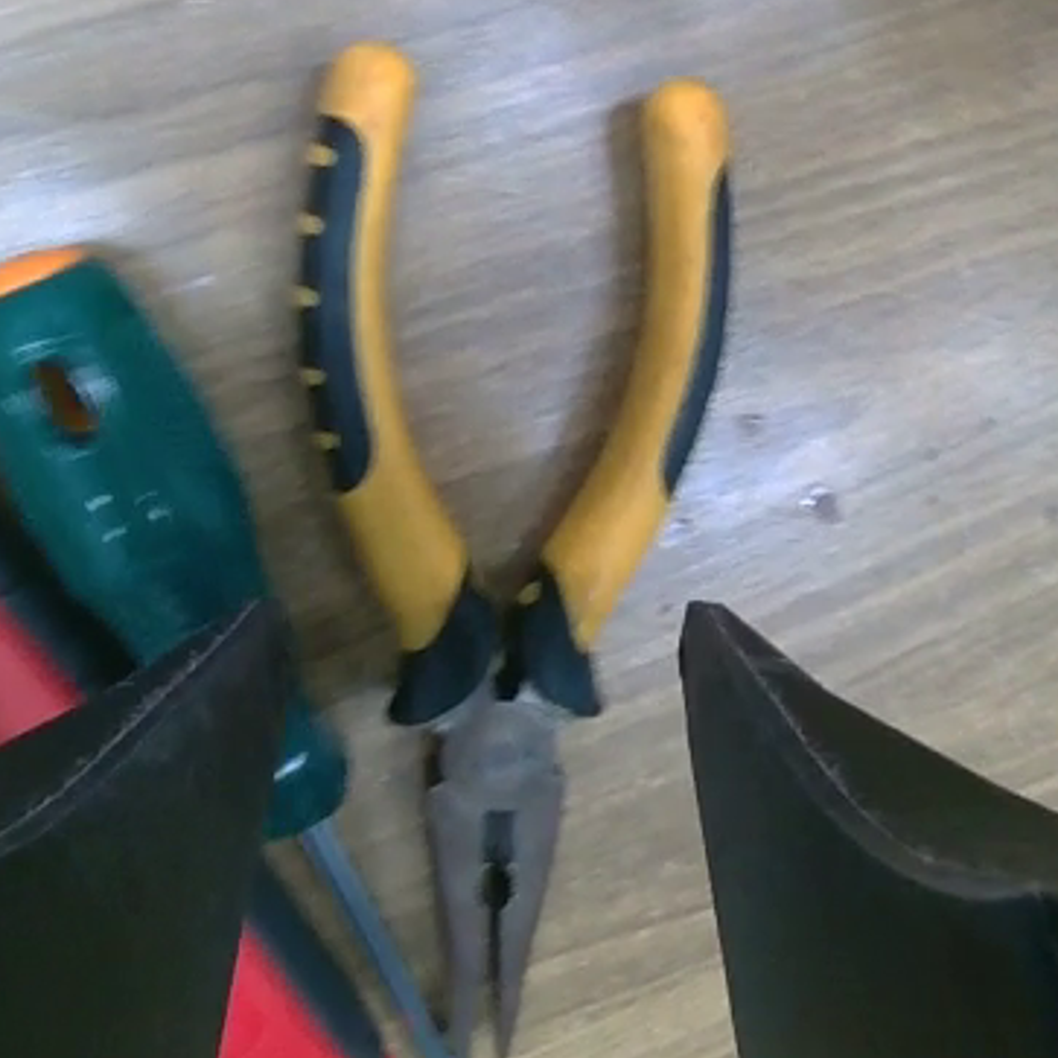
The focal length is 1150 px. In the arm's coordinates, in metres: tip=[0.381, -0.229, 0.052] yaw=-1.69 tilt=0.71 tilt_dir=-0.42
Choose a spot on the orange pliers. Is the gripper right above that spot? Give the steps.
Orange pliers: at (380, 444)
Going straight down, the gripper lands at: (450, 589)
Gap right in the image ≈ -0.010 m
Gap up in the image ≈ 0.022 m
Image right, in the arm's axes = (cos(yaw), sin(yaw)) = (cos(-1.69), sin(-1.69)) = (-0.119, -0.993)
Image up, in the arm's axes = (-sin(yaw), cos(yaw)) = (0.993, -0.119)
Move = gap right × image right + gap up × image up = -0.010 × (-0.119, -0.993) + 0.022 × (0.993, -0.119) = (0.023, 0.007) m
Target = tip + move = (0.381, -0.229) + (0.023, 0.007) = (0.404, -0.222) m
Length of the move = √(0.023² + 0.007²) = 0.024 m
Lined up (within 0.02 m)? 0.024 ≥ 0.02, so no
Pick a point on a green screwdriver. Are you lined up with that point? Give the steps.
Green screwdriver: at (115, 444)
Going straight down, the gripper lands at: (450, 589)
Gap right in the image ≈ -0.044 m
Gap up in the image ≈ 0.025 m
Image right, in the arm's axes = (cos(yaw), sin(yaw)) = (cos(-1.69), sin(-1.69)) = (-0.119, -0.993)
Image up, in the arm's axes = (-sin(yaw), cos(yaw)) = (0.993, -0.119)
Move = gap right × image right + gap up × image up = -0.044 × (-0.119, -0.993) + 0.025 × (0.993, -0.119) = (0.030, 0.041) m
Target = tip + move = (0.381, -0.229) + (0.030, 0.041) = (0.411, -0.188) m
Length of the move = √(0.030² + 0.041²) = 0.051 m
Lined up (within 0.02 m)? 0.051 ≥ 0.02, so no
